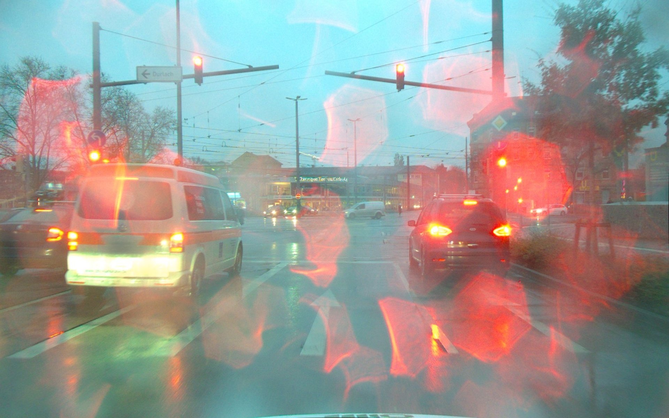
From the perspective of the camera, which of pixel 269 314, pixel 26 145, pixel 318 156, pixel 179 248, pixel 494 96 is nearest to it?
pixel 269 314

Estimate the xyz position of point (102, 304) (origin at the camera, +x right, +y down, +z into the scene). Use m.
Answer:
(-3.50, 1.38, 8.28)

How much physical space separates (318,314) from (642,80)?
8014 millimetres

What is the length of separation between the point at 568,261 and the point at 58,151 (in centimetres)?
1568

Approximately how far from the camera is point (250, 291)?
1021cm

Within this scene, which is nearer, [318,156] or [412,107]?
[412,107]

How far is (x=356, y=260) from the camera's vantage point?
53.2ft

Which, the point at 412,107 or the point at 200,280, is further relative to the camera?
the point at 412,107

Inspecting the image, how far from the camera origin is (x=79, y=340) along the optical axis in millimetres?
8330

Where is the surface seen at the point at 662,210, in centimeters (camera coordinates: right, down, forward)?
(1265, 18, 2210)

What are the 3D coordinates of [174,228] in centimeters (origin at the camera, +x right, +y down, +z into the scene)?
(-250, 33, 851)

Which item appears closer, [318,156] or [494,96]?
[494,96]

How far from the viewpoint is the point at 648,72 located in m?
10.9

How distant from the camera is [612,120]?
10055 millimetres

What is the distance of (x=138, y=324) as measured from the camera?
27.3 ft

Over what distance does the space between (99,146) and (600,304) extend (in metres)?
15.9

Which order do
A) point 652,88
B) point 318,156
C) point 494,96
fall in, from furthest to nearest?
point 318,156, point 494,96, point 652,88

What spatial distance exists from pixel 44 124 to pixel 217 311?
13.0 m

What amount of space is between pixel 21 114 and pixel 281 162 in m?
49.4

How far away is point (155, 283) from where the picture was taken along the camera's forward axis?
831 cm

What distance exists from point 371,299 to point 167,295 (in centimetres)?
325

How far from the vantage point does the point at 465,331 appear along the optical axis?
11555 mm

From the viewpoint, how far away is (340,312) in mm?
8306
